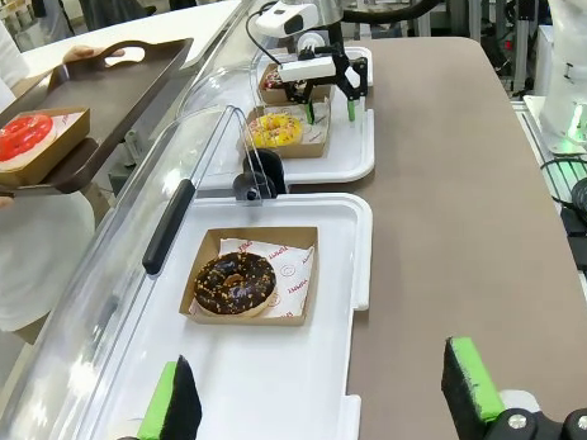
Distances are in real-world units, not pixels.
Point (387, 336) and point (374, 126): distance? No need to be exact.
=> Approx. 40 cm.
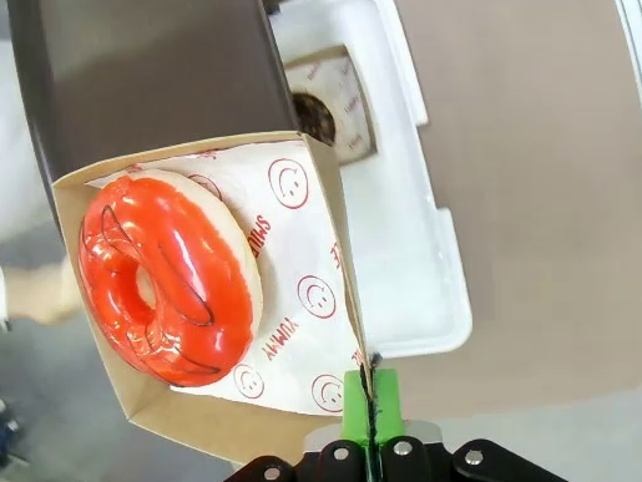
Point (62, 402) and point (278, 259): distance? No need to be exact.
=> Approx. 325 cm.
